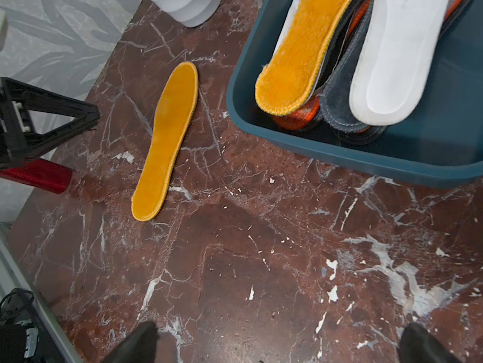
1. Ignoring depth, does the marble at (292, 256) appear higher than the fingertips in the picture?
yes
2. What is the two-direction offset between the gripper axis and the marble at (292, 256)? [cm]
right by 1.4 cm, then down by 9.8 cm
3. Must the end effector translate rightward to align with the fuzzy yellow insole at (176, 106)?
no
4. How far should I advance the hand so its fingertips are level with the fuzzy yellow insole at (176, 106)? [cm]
approx. 35.1 cm
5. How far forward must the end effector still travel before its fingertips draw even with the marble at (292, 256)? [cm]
approx. 14.8 cm
